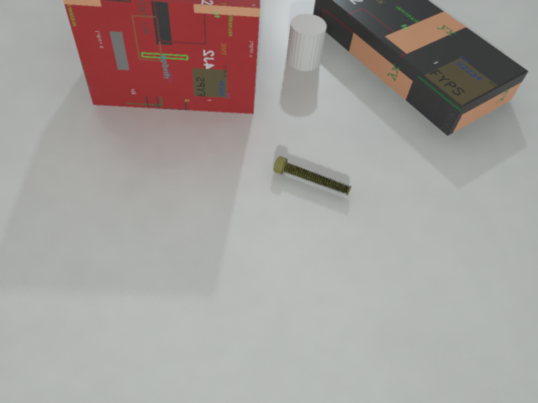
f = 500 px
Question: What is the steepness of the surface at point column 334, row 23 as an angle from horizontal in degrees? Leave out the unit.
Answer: 90

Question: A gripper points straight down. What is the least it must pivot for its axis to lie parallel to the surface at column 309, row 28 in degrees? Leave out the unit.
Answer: 90

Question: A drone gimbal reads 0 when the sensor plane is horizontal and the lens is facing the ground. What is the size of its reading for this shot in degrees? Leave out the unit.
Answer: 36

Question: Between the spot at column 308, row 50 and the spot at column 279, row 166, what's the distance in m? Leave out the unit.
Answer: 0.09

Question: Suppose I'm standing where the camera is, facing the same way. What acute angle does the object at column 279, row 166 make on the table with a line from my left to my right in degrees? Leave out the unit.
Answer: 23

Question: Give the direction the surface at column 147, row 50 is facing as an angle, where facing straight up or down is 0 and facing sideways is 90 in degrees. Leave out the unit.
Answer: 90

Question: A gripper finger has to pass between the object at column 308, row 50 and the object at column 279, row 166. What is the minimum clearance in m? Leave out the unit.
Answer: 0.08

